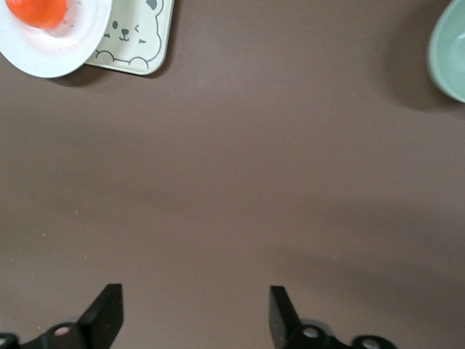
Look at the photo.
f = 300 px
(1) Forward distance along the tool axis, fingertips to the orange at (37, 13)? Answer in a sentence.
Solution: The fingertips would draw level with the orange at (37, 13) after a forward move of 10.8 inches.
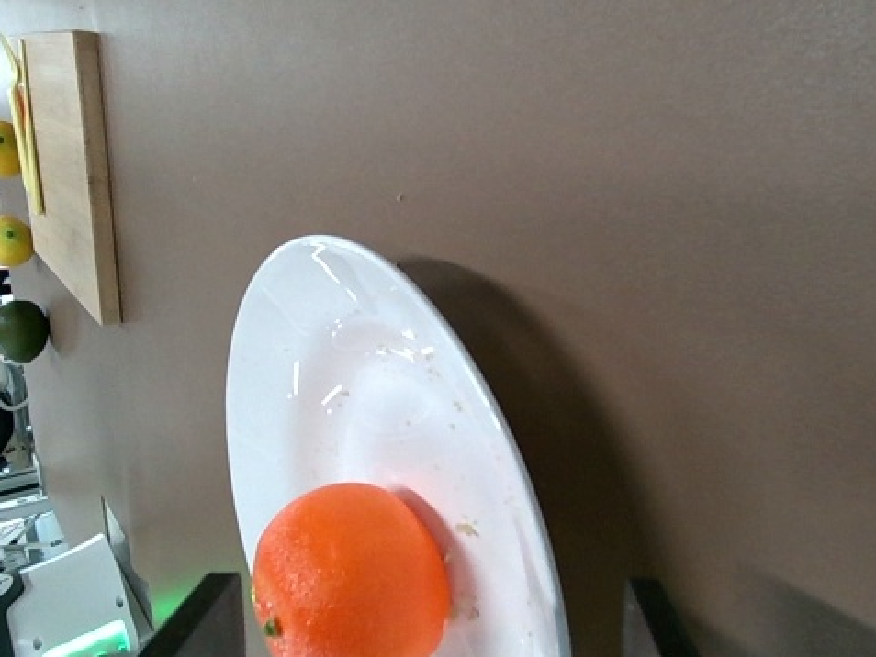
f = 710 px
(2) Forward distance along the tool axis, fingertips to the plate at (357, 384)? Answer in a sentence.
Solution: The fingertips would draw level with the plate at (357, 384) after a forward move of 4.8 inches.
